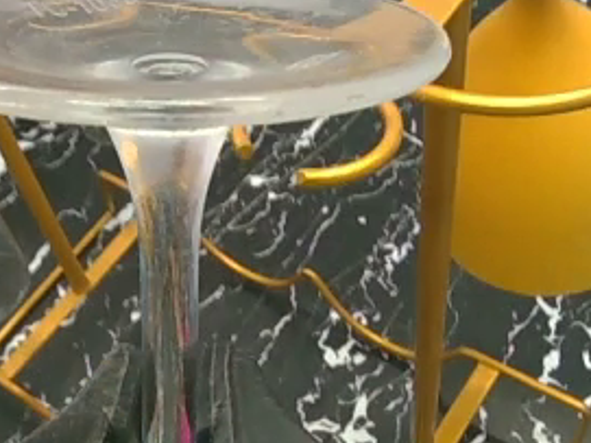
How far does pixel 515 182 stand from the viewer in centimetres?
28.3

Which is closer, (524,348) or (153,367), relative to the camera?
(153,367)

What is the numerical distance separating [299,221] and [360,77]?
1.550ft

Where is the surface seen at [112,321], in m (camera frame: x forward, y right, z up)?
(0.550, -0.120, -0.065)

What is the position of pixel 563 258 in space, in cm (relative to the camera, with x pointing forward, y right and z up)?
(30.6, 9.2, -1.3)

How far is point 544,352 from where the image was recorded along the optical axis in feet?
1.649

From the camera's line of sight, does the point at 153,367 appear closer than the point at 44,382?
Yes

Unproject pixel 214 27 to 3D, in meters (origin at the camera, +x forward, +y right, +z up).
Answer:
(0.125, -0.012, 0.028)

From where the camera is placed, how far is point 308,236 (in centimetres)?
57.2

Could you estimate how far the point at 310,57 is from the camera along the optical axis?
0.383 ft

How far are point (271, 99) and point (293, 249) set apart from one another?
0.465m

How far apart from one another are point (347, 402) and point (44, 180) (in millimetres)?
291

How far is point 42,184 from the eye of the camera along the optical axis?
2.072ft

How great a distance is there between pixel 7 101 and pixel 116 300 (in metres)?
0.466

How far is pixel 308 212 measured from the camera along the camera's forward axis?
585mm

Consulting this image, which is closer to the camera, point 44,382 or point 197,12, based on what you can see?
point 197,12

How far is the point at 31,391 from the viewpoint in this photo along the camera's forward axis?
52.6 centimetres

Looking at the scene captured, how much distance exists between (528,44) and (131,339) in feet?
1.152

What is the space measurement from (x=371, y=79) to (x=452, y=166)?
0.473ft

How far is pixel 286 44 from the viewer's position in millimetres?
121

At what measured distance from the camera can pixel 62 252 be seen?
1.578 ft
